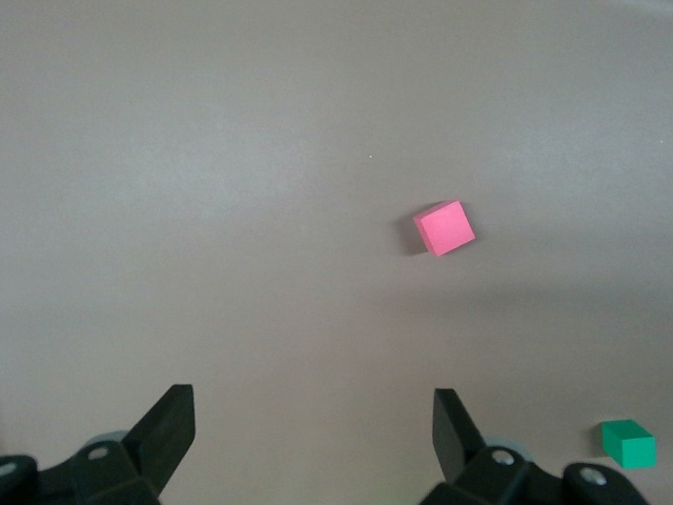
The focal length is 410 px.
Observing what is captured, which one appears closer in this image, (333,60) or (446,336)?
(333,60)

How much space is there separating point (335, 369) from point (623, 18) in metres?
0.670

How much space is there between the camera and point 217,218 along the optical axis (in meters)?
0.629

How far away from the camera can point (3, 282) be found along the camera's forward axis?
64.9cm

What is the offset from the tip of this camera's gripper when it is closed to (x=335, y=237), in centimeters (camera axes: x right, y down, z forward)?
(0.4, -9.3, 46.6)

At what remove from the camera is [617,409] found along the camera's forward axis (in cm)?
66.2

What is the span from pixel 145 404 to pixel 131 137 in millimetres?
432

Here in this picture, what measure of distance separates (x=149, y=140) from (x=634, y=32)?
726 millimetres

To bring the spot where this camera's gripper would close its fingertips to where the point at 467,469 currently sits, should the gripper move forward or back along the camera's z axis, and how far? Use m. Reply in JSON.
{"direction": "back", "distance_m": 0.062}

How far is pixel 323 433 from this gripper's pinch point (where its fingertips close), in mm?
564

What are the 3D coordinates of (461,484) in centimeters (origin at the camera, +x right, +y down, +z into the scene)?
(2.7, 5.1, 9.1)

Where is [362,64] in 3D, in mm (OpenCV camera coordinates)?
(33, -281, 594)

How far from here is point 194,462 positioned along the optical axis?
0.689 m

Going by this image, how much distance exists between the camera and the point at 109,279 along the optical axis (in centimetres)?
64.6

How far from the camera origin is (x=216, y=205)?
626 millimetres

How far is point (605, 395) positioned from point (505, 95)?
50.5 centimetres

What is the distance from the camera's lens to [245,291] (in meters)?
0.645

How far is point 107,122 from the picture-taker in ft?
2.005

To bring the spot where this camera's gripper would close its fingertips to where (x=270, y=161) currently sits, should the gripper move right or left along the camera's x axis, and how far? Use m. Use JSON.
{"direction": "left", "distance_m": 0.094}

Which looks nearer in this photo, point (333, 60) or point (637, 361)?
point (333, 60)

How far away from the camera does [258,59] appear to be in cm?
59.5

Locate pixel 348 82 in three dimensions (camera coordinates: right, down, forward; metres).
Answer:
(0.013, -0.257, 0.598)

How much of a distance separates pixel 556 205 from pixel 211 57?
0.562 meters

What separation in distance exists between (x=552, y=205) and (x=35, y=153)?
0.795 metres
